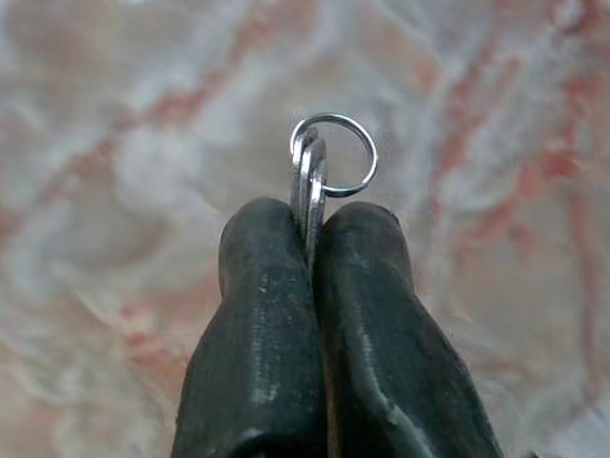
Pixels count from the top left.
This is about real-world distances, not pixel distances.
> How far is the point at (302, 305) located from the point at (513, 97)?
Approximately 41.2 cm.
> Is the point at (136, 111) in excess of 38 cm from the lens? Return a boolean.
False
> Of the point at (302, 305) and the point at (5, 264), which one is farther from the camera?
The point at (5, 264).
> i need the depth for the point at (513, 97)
Approximately 42.6 cm.
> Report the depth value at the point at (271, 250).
Approximately 8.0 cm.
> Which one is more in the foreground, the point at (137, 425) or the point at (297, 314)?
The point at (297, 314).
